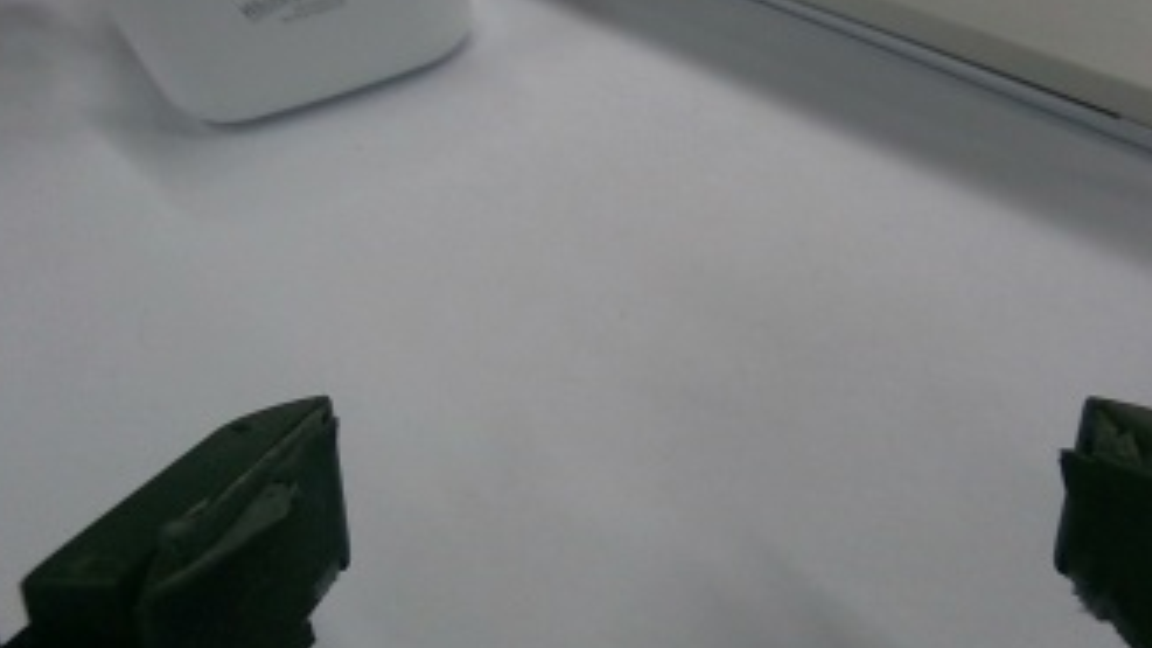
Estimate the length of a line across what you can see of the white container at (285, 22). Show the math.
Real span ≈ 10.0 cm
Opposite edges: (124, 42), (463, 42)
Apparent span = 463 - 124 = 339 px
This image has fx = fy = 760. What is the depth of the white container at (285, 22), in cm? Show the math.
Distance = focal length * real span / apparent span = 760 * 10.0 / 339 = 22.4 cm
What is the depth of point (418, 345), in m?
0.185
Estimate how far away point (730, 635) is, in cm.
13.7
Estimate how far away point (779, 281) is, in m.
0.189
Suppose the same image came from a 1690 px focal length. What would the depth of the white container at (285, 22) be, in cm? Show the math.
Distance = focal length * real span / apparent span = 1690 * 10.0 / 339 = 49.9 cm
